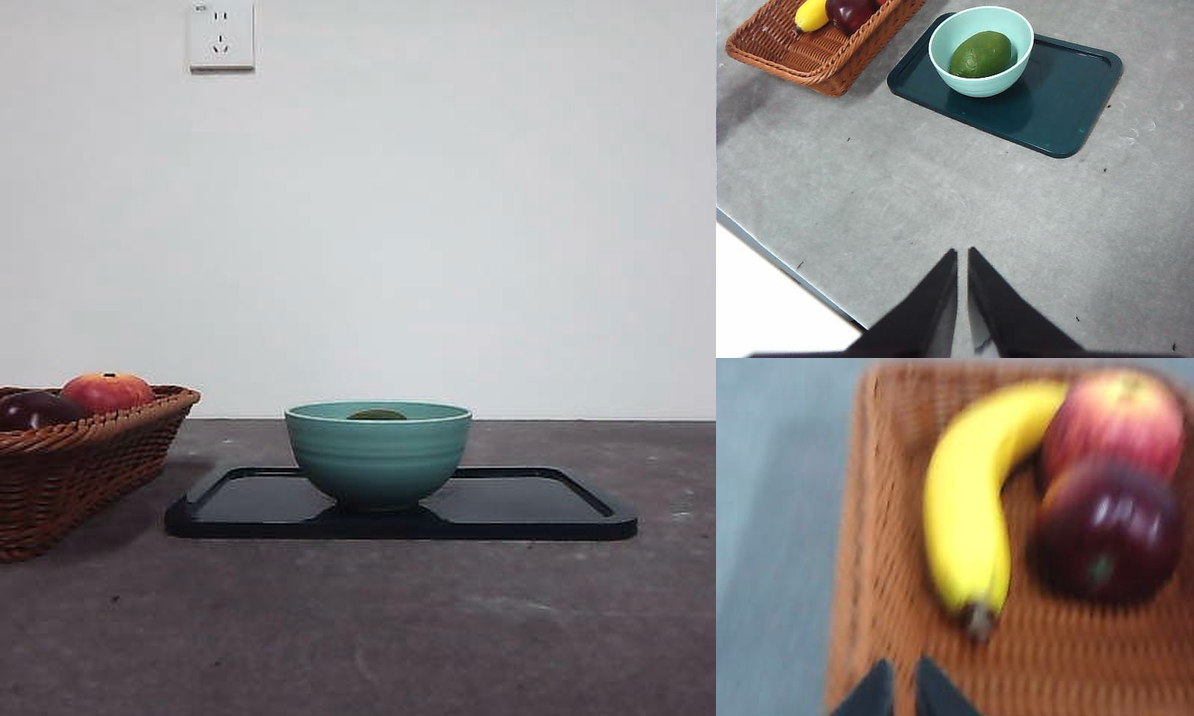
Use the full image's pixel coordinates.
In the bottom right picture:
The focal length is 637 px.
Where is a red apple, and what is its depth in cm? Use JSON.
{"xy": [1117, 420], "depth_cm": 32.3}
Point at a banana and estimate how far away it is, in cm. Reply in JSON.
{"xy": [969, 503], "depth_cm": 30.2}
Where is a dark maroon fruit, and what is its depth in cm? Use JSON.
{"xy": [1106, 532], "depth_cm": 27.7}
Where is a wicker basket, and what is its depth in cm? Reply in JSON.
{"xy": [868, 524], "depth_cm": 25.6}
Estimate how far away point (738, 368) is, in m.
0.548
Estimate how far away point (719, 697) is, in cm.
25.9
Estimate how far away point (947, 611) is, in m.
0.301
